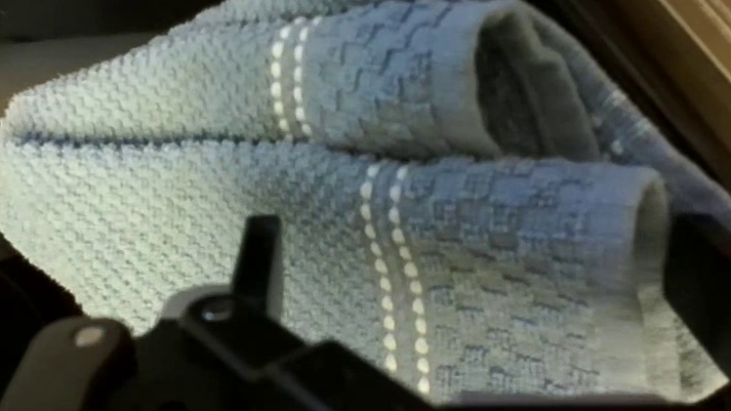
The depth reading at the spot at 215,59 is 204 mm.
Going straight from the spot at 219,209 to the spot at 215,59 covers 44 mm.
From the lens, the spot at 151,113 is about 220 mm away.
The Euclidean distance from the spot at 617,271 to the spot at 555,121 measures 39 mm.
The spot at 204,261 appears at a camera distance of 218 mm.
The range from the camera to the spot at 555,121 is 171 mm.
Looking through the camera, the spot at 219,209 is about 210 mm away.
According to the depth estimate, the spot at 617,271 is 153 mm from the camera.
